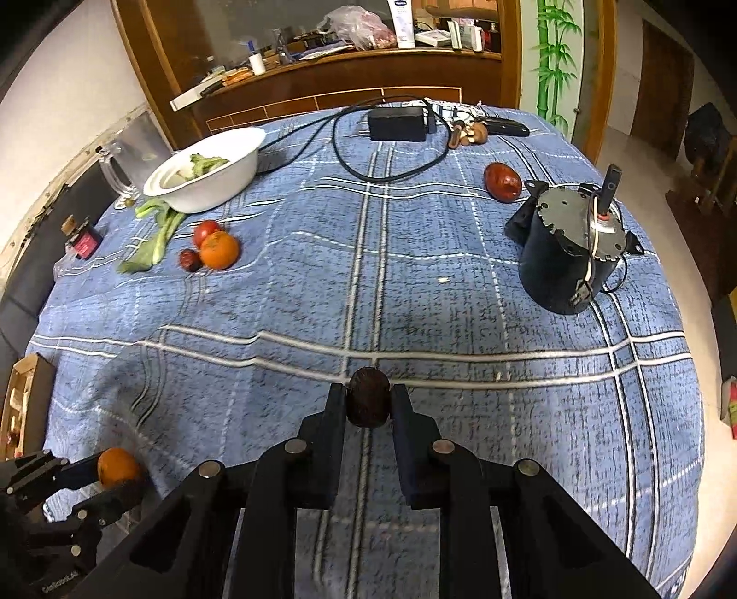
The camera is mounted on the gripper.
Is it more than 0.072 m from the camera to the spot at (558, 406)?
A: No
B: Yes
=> B: Yes
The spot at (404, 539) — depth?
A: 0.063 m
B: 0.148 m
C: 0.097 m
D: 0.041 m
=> C: 0.097 m
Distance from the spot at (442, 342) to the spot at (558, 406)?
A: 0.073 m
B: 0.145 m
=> A: 0.073 m
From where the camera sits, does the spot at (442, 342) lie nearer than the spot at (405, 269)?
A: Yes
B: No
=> A: Yes
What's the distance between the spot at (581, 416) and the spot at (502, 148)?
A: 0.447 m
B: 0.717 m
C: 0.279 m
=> C: 0.279 m
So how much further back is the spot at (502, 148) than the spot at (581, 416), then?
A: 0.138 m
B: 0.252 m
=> A: 0.138 m
